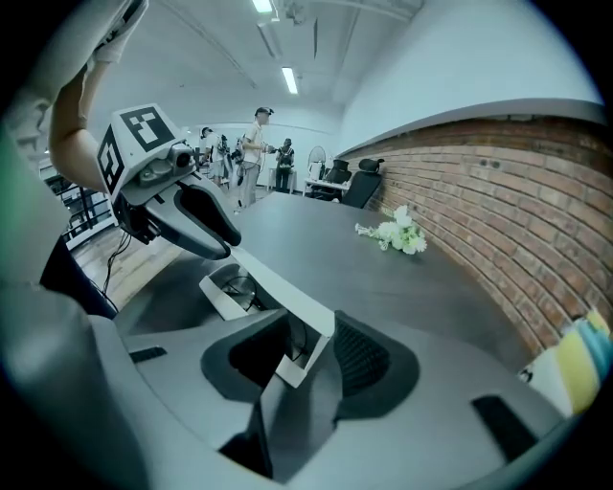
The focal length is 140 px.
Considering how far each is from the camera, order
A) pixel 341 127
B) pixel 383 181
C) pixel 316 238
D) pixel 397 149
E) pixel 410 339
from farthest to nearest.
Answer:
pixel 341 127 > pixel 383 181 > pixel 397 149 > pixel 316 238 > pixel 410 339

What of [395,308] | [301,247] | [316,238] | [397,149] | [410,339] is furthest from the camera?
[397,149]

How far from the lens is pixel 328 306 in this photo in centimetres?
18.5

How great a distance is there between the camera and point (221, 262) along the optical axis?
0.22 meters

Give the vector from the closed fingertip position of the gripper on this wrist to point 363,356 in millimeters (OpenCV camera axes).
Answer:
(39, 13, -38)

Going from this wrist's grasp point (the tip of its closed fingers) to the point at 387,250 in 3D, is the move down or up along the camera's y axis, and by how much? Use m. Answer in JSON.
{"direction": "up", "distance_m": 0.032}

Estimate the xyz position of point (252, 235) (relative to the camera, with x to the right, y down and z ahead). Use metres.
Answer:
(-0.125, -0.015, 0.313)

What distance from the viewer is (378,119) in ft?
3.99

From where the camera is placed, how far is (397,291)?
0.23 meters

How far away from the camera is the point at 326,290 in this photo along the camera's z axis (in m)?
0.21

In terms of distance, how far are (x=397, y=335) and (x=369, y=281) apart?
0.10m

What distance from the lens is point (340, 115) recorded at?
10.806 feet

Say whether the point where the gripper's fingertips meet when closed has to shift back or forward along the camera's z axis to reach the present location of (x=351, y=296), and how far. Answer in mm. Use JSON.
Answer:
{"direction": "forward", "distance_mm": 102}

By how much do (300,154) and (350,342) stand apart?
4.66m

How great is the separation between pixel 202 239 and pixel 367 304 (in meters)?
0.23

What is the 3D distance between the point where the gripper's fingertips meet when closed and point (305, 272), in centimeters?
13.4

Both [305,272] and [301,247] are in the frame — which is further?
[301,247]

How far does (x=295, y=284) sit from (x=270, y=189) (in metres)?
4.56

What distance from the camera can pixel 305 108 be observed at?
3253 millimetres

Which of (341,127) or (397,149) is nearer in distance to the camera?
(397,149)

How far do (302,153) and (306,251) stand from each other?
175.35 inches

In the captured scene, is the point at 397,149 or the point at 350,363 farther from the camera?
the point at 397,149

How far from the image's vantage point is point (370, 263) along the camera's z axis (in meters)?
0.30

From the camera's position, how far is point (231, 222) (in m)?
0.17

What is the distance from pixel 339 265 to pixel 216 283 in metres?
0.21

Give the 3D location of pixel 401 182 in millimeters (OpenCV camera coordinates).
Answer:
(766, -495, 1018)

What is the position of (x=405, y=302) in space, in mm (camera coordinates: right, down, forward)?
(164, 102, 208)
